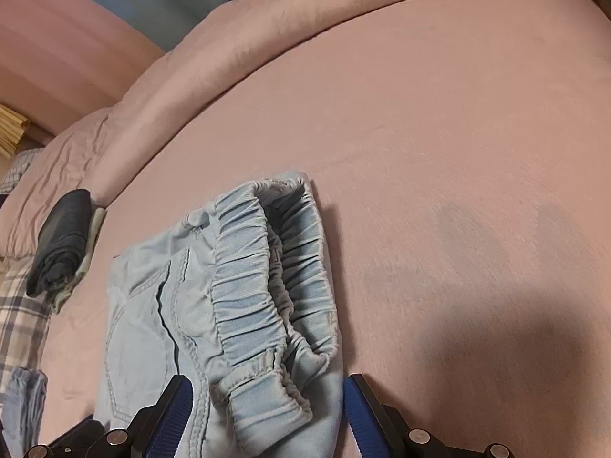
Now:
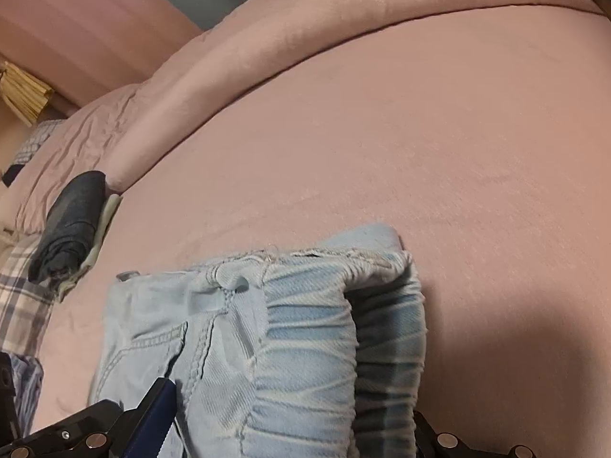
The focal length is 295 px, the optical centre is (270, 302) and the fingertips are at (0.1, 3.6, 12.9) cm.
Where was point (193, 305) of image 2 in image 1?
[174, 248]
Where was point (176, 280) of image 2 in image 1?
[161, 234]
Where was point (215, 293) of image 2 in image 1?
[189, 235]
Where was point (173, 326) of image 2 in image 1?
[161, 267]
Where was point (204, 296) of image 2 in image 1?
[181, 240]
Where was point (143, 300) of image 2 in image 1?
[138, 257]
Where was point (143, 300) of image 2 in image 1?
[138, 258]
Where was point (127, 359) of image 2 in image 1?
[128, 307]
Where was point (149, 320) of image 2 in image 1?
[143, 271]
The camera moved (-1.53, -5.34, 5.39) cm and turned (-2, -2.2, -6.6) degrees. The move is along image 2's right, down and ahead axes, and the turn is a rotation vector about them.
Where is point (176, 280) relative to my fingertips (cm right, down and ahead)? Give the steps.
Match in image 1: (161, 234)
Lens distortion: too large to triangulate
Depth by eye ≈ 14.1 cm
Right of the camera ≈ -4.7 cm
Down from the camera ≈ -1.1 cm
Offset = (right, down, depth) - fingertips = (-4.7, -1.1, 14.1) - (0.1, 3.6, 12.9) = (-4.8, -4.7, 1.2) cm
Between the fingers? no
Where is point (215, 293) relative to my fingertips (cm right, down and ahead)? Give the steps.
Match in image 1: (189, 235)
Lens distortion: too large to triangulate
Depth by eye ≈ 12.4 cm
Right of the camera = (x - centre x) × depth / focal length = (215 - 270) × 12.4 / 295 = -2.3 cm
Down from the camera = (y - centre y) × depth / focal length = (293 - 302) × 12.4 / 295 = -0.4 cm
Offset = (right, down, depth) - fingertips = (-2.3, -0.4, 12.4) - (0.1, 3.6, 12.9) = (-2.4, -4.0, -0.5) cm
Between the fingers? no
